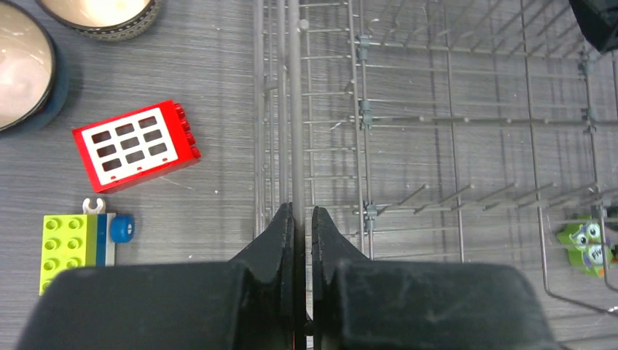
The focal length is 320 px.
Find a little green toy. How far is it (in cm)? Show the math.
Pixel: (580, 235)
Edge pixels: (573, 223), (600, 275)
Apparent size = √((600 − 573)² + (275 − 223)²) = 59 px
True size ≈ 7.8 cm
Distance from the camera = focal length × true size / apparent size = 320 × 7.8 / 59 = 42.3 cm
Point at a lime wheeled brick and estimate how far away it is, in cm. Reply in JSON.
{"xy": [69, 230], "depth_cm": 25.2}
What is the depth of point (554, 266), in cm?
41.0
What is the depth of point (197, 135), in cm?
34.4
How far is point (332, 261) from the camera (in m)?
0.08
